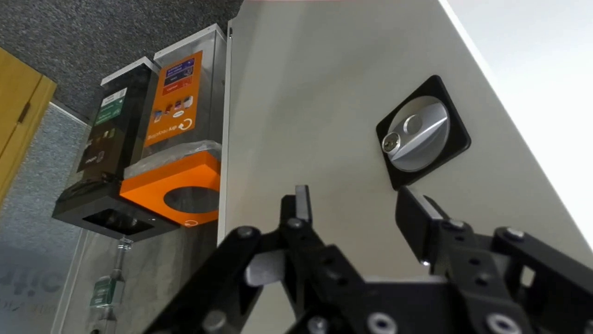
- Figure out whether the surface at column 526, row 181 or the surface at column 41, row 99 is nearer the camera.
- The surface at column 526, row 181, I think.
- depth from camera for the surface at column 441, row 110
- Roughly 29.4 centimetres from the viewpoint.
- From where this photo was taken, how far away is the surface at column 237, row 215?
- Maybe 68.9 centimetres.
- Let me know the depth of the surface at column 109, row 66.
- Close to 137.8 centimetres.
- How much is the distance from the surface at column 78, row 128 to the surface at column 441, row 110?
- Around 180.4 centimetres.
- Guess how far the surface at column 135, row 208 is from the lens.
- Depth: 104.2 centimetres.
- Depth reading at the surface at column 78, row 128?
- The camera is 161.5 centimetres from the surface at column 78, row 128.
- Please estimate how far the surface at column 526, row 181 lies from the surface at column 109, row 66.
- 156.5 centimetres
